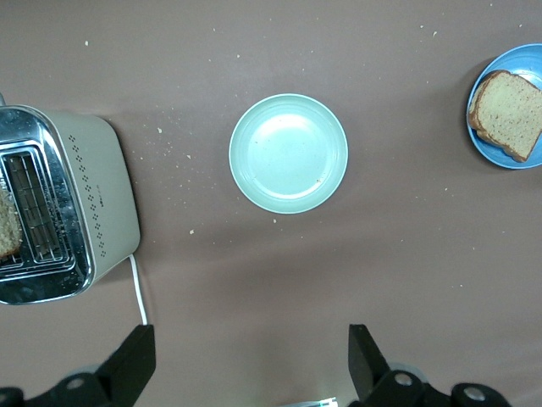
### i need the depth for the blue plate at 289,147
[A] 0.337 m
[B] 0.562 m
[B] 0.562 m

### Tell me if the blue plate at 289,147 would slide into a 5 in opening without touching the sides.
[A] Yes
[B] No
[B] No

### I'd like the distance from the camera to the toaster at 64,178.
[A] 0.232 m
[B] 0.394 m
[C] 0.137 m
[B] 0.394 m

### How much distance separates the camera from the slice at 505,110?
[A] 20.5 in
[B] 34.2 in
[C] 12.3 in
[A] 20.5 in

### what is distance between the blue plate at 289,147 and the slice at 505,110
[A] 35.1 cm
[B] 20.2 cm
[A] 35.1 cm

